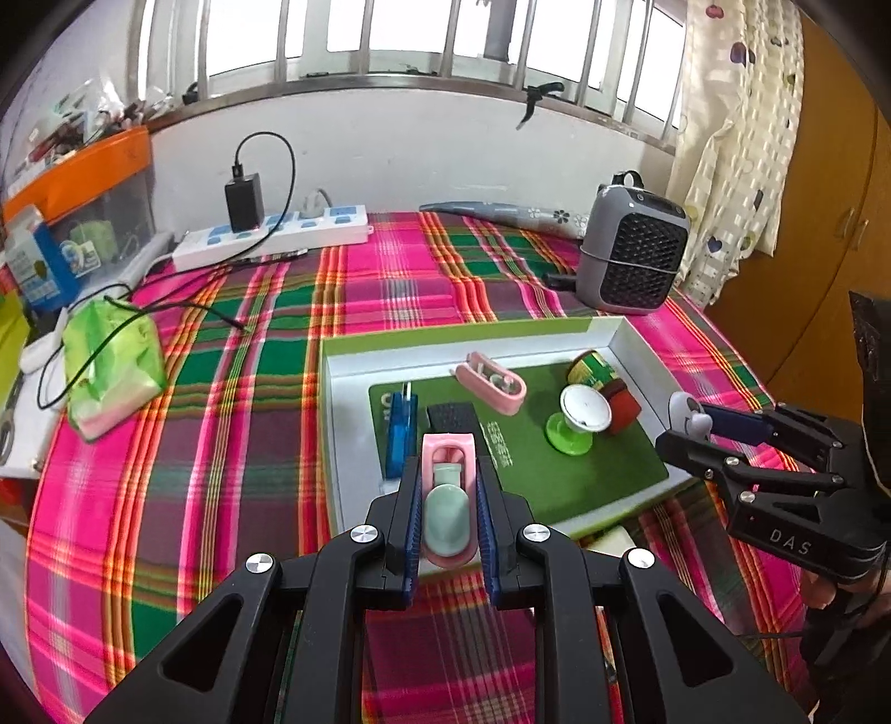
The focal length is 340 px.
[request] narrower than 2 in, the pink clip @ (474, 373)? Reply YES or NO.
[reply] YES
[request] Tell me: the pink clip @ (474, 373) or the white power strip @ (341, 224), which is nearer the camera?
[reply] The pink clip
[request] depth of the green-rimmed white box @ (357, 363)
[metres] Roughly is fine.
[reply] 0.22 m
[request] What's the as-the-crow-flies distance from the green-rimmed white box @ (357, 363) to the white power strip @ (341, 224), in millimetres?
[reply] 221 mm
